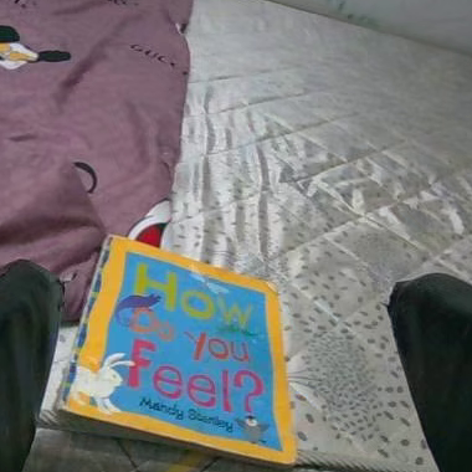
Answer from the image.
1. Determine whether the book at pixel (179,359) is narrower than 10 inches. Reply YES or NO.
YES
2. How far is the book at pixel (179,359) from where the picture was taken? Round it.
About 15 inches
